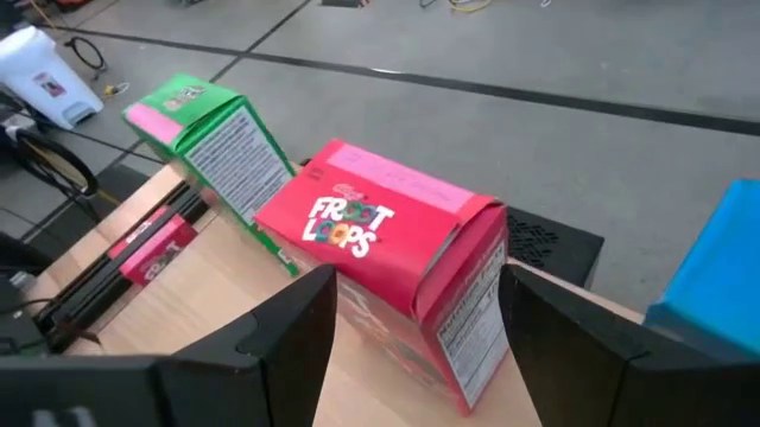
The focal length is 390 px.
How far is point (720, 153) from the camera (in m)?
1.333
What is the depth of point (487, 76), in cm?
196.7
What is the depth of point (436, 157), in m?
1.700
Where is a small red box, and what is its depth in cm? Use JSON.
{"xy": [362, 215], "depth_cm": 11.3}
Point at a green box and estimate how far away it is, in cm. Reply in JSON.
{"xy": [198, 123], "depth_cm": 18.0}
